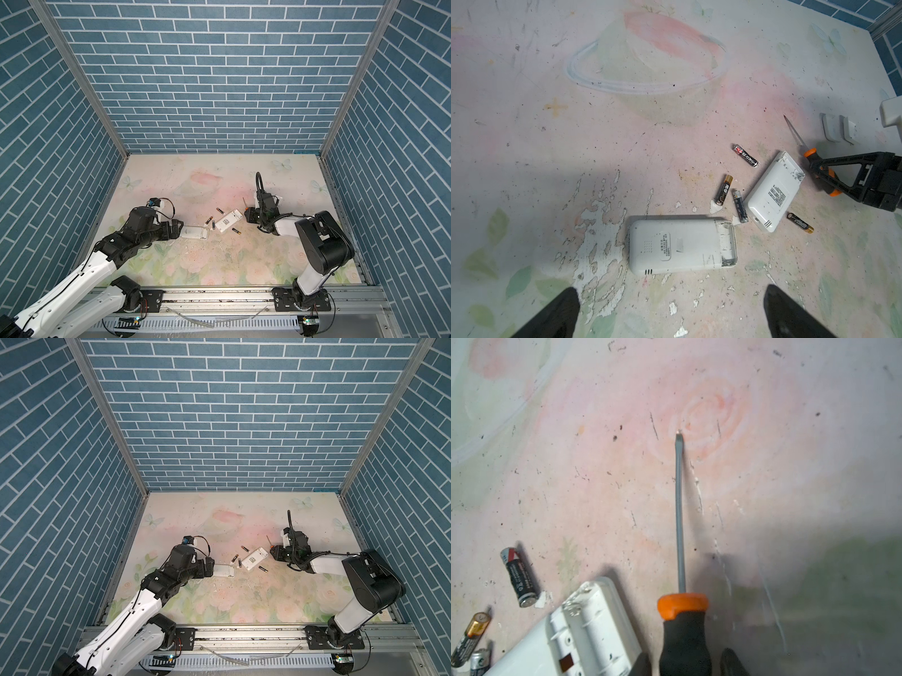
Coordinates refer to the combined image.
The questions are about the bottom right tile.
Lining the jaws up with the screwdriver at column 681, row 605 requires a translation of 1 mm to the right and 21 mm up.
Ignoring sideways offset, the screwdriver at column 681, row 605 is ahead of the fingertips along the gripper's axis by 7 mm.
